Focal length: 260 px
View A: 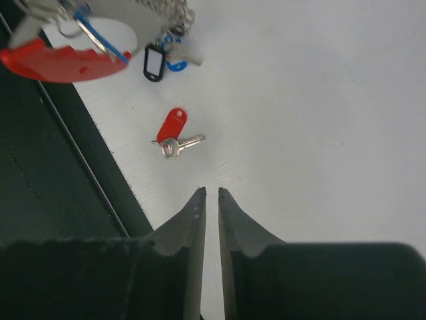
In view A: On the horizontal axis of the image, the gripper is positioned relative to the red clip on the right.
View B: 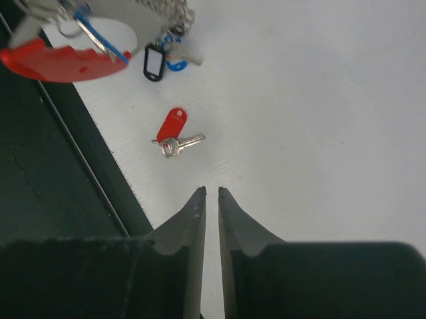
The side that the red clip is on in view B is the left.
